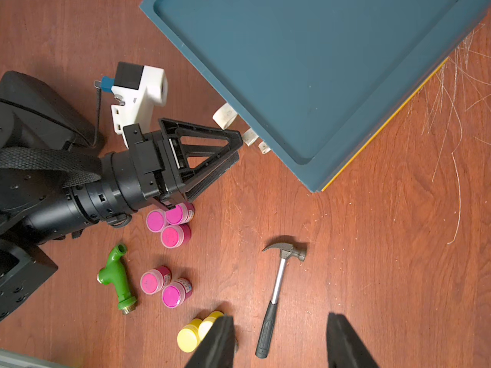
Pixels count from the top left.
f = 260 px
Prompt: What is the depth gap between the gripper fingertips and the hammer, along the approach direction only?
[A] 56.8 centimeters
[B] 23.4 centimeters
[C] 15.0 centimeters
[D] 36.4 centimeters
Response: [B]

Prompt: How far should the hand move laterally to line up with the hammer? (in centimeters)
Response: Right by 0.7 centimeters.

